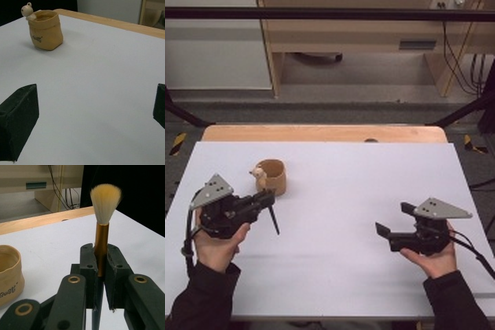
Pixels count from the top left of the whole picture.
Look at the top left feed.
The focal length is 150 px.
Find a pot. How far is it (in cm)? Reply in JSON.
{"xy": [44, 29], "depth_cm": 34.0}
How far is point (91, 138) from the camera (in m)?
0.20
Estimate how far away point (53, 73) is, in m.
0.31
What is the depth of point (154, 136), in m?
0.20
